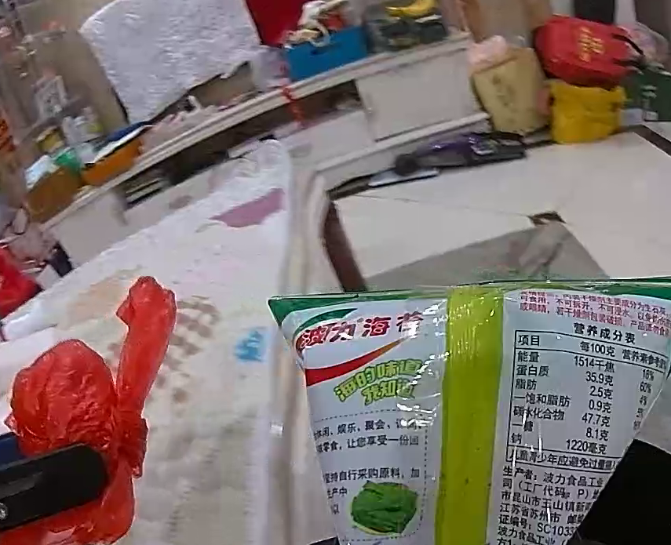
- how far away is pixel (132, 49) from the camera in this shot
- 1.95m
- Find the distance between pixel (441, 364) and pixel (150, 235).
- 0.63m
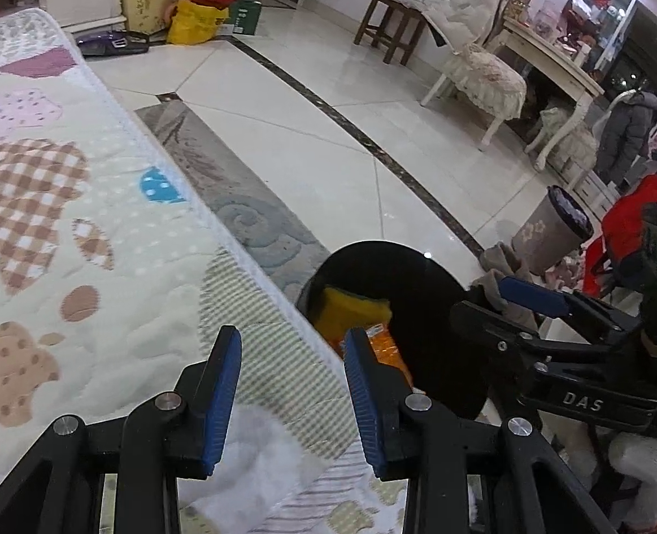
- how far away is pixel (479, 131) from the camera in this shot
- 1.96m
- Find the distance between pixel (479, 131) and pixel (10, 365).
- 2.35m
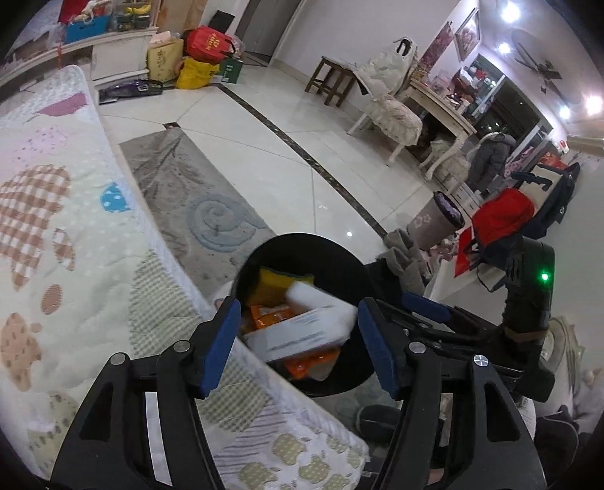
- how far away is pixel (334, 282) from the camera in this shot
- 0.35m
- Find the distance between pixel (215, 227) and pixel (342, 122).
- 1.75m
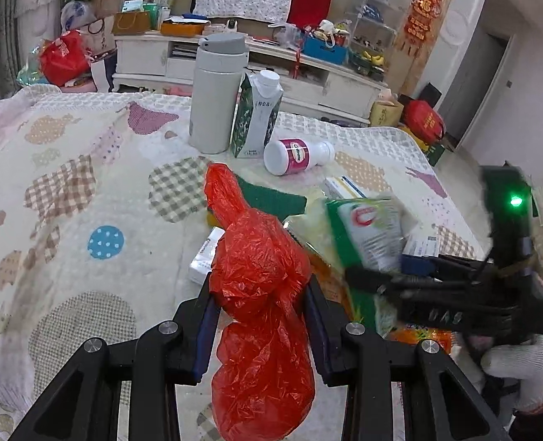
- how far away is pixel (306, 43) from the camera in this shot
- 1.36m
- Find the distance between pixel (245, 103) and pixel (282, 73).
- 1.50m
